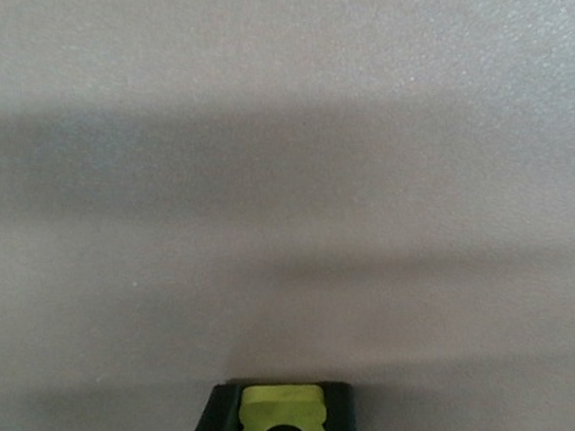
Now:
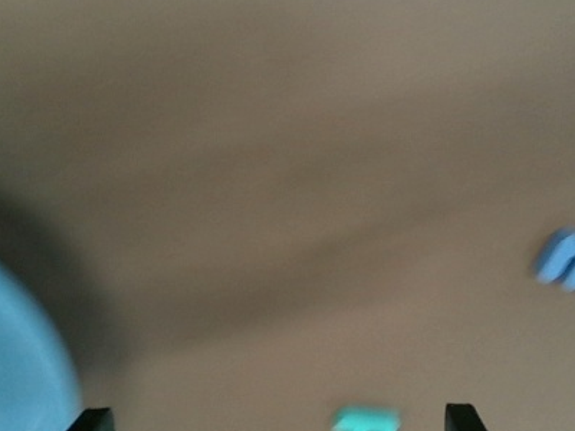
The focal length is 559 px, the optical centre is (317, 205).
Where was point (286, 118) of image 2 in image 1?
out of view
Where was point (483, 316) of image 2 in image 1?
out of view
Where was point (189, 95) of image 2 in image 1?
[177, 426]
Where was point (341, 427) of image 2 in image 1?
out of view
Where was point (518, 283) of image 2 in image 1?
out of view
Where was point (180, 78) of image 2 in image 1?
[172, 404]
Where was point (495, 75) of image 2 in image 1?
out of view
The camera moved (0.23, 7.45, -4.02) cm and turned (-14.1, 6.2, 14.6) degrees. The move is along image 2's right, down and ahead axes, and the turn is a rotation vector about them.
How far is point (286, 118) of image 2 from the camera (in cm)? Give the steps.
In image 1: out of view, so can't triangulate
Estimated depth ≈ 21.4 cm
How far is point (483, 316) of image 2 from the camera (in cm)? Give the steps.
In image 1: out of view, so can't triangulate
Estimated depth ≈ 26.5 cm
